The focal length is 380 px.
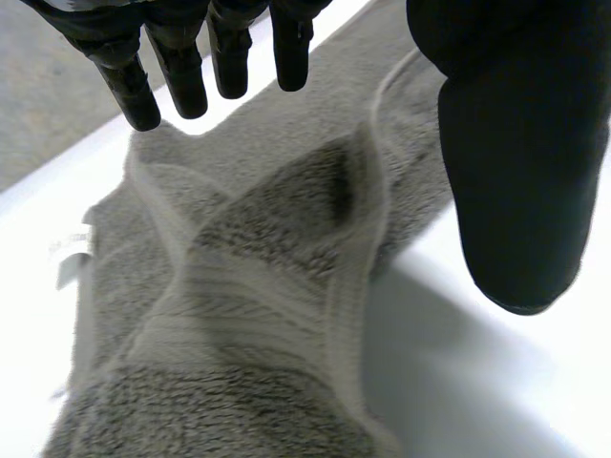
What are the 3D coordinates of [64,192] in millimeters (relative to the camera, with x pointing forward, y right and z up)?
(478, -311, 51)

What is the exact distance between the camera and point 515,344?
0.173 m

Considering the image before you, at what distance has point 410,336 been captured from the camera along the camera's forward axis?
18.6 cm

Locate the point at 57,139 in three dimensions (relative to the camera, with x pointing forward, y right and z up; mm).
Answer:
(627, -420, 156)

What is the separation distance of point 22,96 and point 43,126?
1.94 inches

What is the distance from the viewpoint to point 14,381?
0.226 metres

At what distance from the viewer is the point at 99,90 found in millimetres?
631

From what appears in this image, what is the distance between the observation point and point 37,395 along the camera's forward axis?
0.209m

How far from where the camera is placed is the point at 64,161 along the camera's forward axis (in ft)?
1.925

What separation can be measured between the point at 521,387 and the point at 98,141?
25.05 inches

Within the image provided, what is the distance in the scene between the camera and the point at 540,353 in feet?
0.553

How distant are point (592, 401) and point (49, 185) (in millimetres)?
624

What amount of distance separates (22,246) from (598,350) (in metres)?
0.492

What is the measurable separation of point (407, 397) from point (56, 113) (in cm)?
69.3

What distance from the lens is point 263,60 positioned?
0.565 metres

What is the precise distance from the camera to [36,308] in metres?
0.276

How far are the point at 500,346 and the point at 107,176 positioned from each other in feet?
1.516

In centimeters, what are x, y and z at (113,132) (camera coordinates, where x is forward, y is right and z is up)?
(59.7, -31.0, 16.1)
